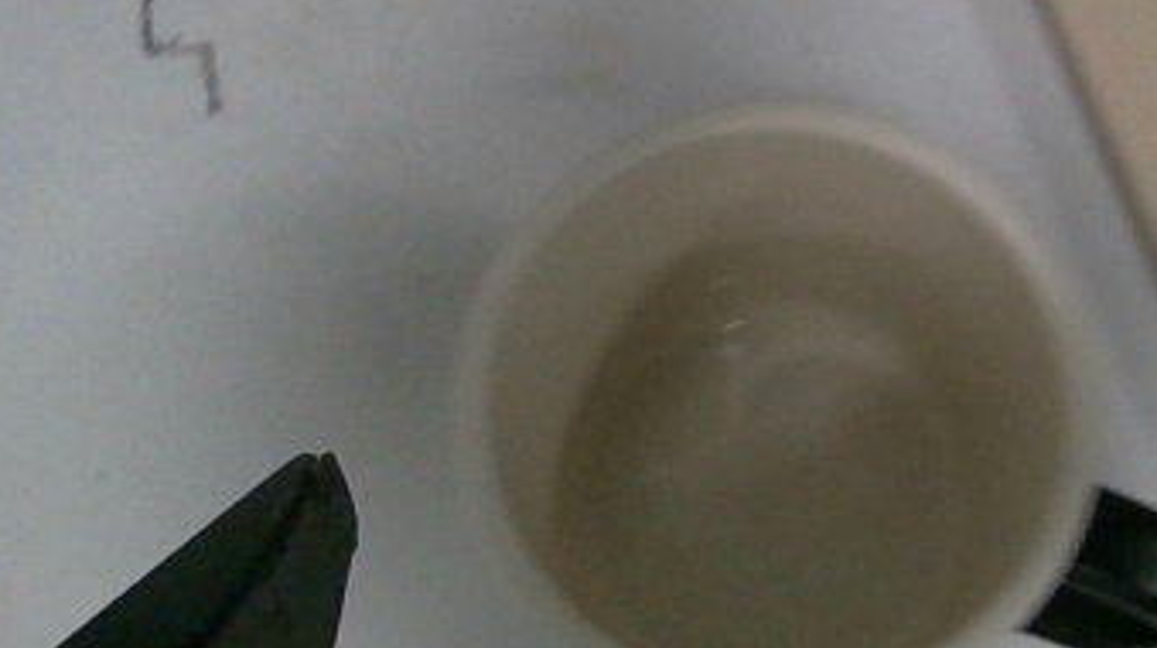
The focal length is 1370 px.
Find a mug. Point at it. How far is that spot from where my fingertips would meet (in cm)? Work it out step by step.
Where the fingertips would meet: pixel (872, 467), depth ≈ 10.2 cm
Mug: pixel (779, 441), depth ≈ 28.5 cm
Ahead = object depth − fingertip depth = 28.5 − 10.2 = 18.3 cm
Right of the fingertips ≈ -0.3 cm
Down from the fingertips ≈ 3.3 cm
Straight-line distance = √(ahead² + right² + down²) = √(18.3² + (-0.3)² + 3.3²) = 18.6 cm
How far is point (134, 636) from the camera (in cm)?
7.8
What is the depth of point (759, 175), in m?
0.236
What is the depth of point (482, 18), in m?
0.327
